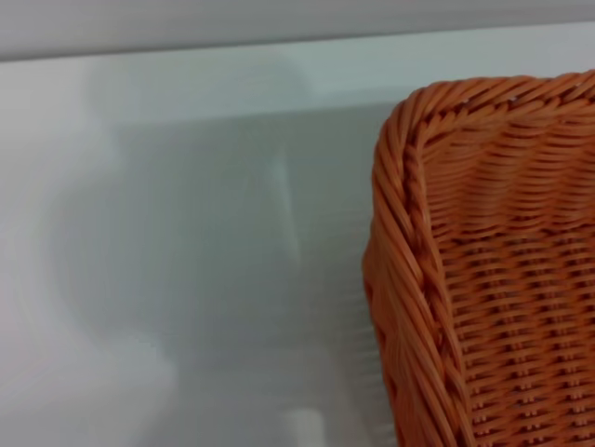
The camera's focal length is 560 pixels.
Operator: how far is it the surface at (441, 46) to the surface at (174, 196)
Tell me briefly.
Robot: Between the surface at (441, 46) and the surface at (174, 196), the distance is 7.0 in.
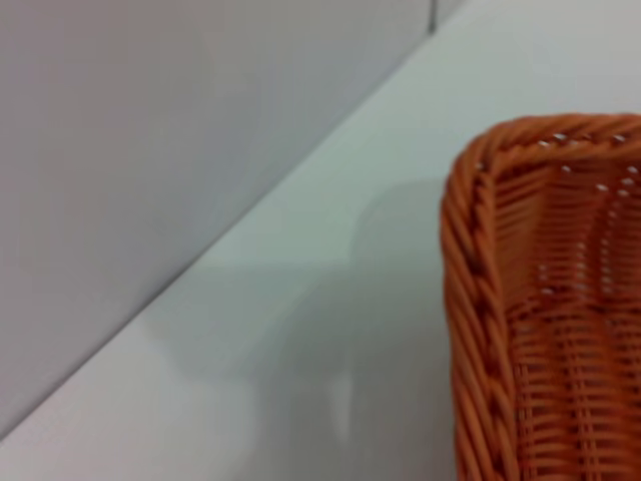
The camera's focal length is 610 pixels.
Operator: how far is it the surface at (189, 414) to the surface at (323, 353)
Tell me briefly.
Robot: Between the surface at (189, 414) and the surface at (323, 353), the distance is 2.8 in.
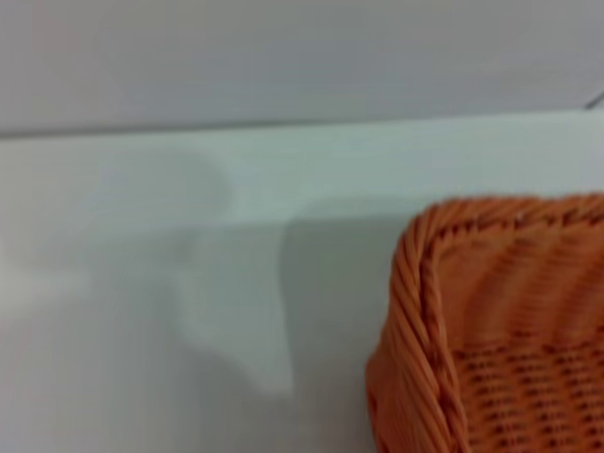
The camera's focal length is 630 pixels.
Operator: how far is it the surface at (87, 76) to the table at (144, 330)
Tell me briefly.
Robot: Between the surface at (87, 76) and the table at (144, 330), the distance is 4.5 in.
